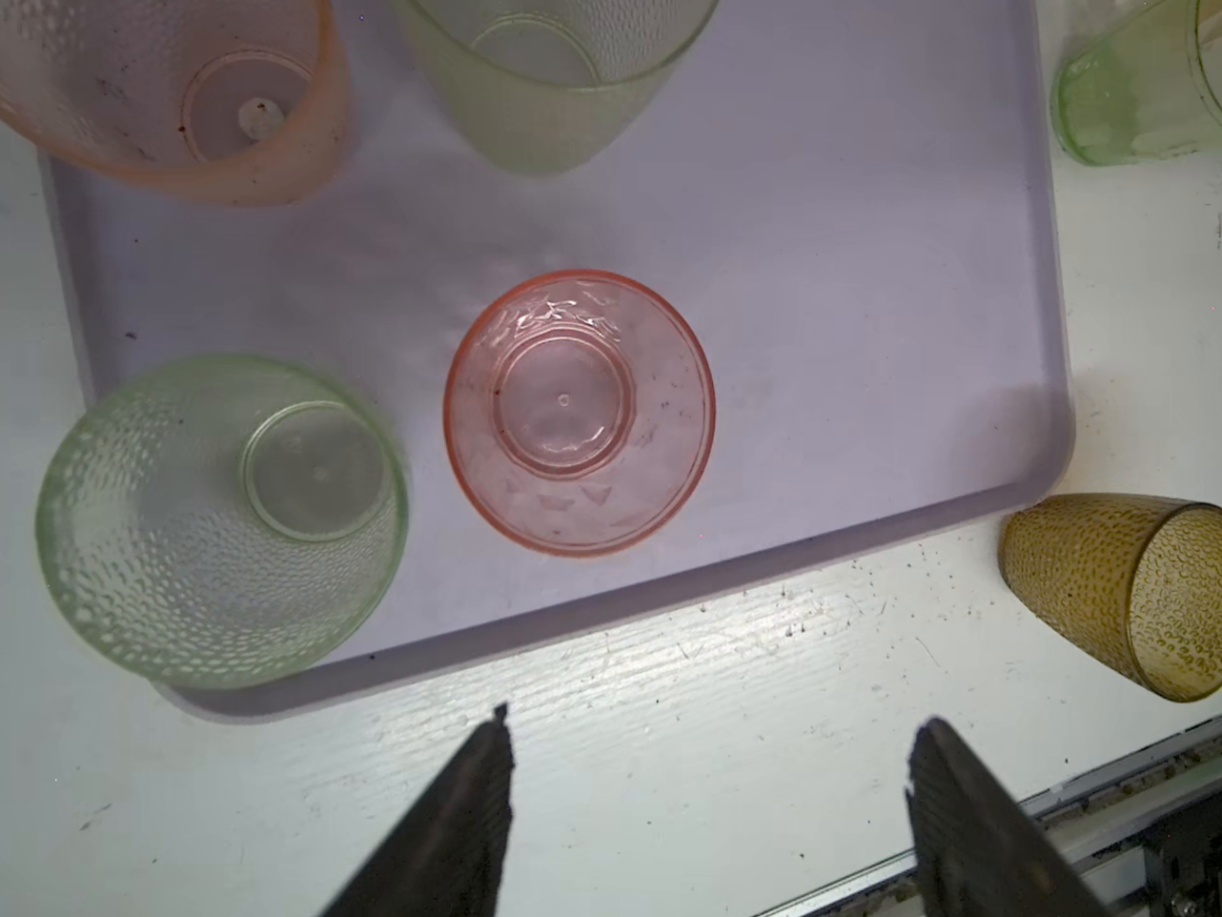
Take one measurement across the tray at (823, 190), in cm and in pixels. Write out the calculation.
Real size ≈ 38.7 cm
Edge pixels: (68, 294), (1048, 172)
Apparent size = √((1048 - 68)² + (294 - 172)²) = 988 px
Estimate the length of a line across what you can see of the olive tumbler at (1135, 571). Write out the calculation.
Real size ≈ 6.6 cm
Edge pixels: (1089, 653), (1176, 500)
Apparent size = √((1176 - 1089)² + (653 - 500)²) = 176 px
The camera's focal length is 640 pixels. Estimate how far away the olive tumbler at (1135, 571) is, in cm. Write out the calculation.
Distance = focal length × real size / apparent size = 640 × 6.6 / 176 = 24.0 cm
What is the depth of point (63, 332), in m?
0.20
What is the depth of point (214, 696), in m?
0.21
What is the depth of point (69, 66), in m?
0.16
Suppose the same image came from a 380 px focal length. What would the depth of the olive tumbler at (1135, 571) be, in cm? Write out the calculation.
Distance = focal length × real size / apparent size = 380 × 6.6 / 176 = 14.2 cm
